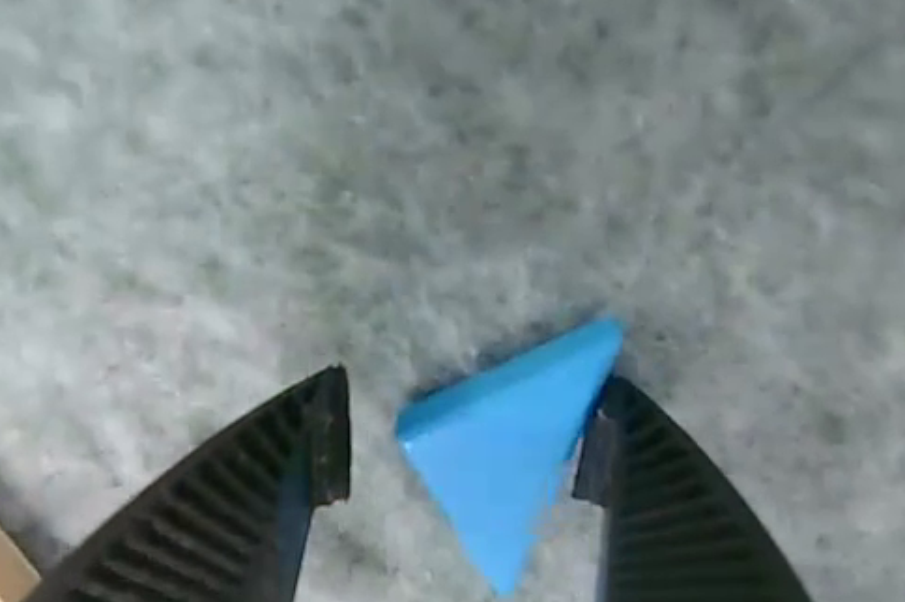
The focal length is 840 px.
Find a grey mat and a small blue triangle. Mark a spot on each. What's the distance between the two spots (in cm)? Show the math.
Grey mat: at (81, 40), depth ≈ 10.8 cm
Small blue triangle: at (513, 444), depth ≈ 11.9 cm
Difference in the image plane ≈ 7.8 cm
Depth difference = 11.9 − 10.8 = 1.1 cm
Total distance = √(difference in the image plane² + depth difference²) = √(7.8² + 1.1²) = 7.9 cm
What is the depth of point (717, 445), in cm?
12.7
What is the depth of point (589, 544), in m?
0.136
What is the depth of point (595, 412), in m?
0.118
